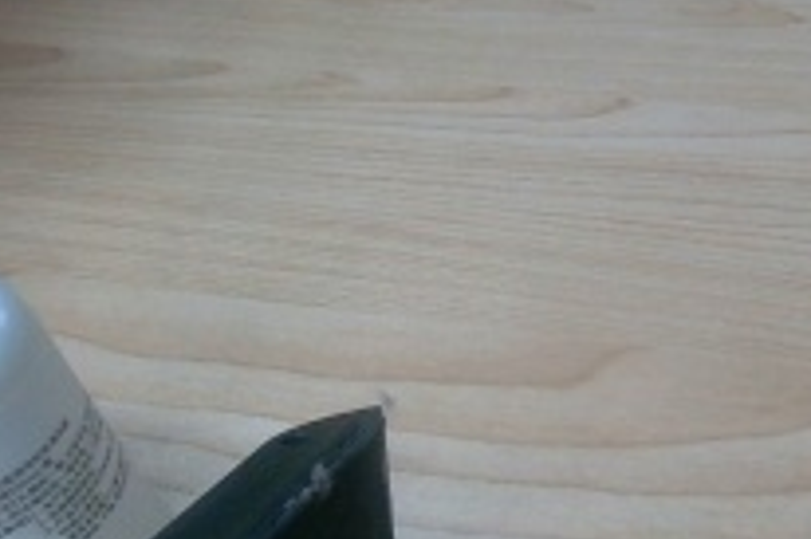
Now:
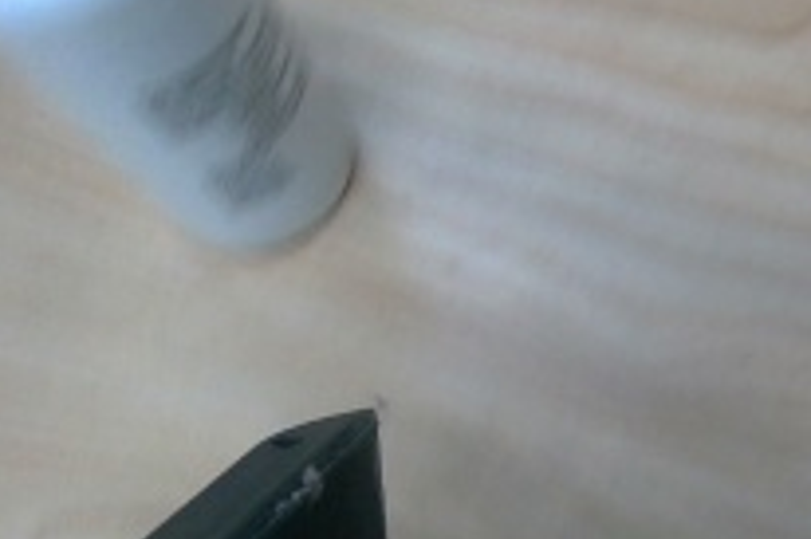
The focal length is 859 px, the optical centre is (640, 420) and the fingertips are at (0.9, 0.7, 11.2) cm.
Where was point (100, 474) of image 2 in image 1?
out of view
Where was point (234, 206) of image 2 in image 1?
out of view
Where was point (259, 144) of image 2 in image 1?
out of view
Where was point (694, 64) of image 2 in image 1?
[500, 419]
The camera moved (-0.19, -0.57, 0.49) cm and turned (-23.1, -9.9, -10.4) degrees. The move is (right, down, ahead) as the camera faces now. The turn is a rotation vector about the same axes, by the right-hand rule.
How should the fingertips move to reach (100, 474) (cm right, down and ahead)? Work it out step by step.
Match in image 1: out of view, so can't triangulate
Estimated depth ≈ 12.2 cm
Right of the camera = (x - centre x) × depth / focal length = (100 - 640) × 12.2 / 859 = -7.7 cm
Down from the camera = (y - centre y) × depth / focal length = (474 - 420) × 12.2 / 859 = 0.8 cm
Offset = (right, down, depth) - fingertips = (-7.7, 0.8, 12.2) - (0.9, 0.7, 11.2) = (-8.6, 0.1, 1.0) cm
Would the fingertips close on that exact spot? no
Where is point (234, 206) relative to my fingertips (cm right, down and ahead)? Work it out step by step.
Match in image 1: out of view, so can't triangulate
Estimated depth ≈ 12.2 cm
Right of the camera = (x - centre x) × depth / focal length = (234 - 640) × 12.2 / 859 = -5.8 cm
Down from the camera = (y - centre y) × depth / focal length = (206 - 420) × 12.2 / 859 = -3.0 cm
Offset = (right, down, depth) - fingertips = (-5.8, -3.0, 12.2) - (0.9, 0.7, 11.2) = (-6.7, -3.7, 1.0) cm
Would the fingertips close on that exact spot? no
